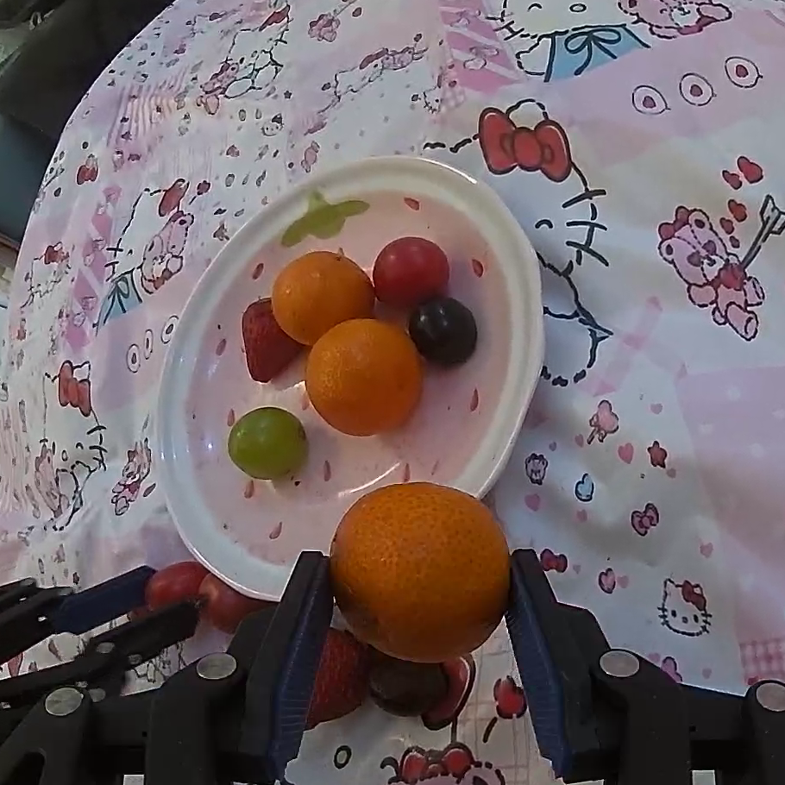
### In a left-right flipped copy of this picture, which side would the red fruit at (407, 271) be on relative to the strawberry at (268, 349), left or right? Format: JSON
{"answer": "left"}

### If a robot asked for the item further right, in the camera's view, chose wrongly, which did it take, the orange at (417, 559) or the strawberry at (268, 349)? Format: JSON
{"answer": "the strawberry"}

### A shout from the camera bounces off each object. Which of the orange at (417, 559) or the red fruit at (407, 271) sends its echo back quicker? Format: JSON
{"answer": "the orange"}

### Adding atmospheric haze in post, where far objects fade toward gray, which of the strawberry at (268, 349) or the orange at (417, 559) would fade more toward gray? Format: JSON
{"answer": "the strawberry"}

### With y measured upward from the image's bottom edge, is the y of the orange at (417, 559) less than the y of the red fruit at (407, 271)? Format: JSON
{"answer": "yes"}

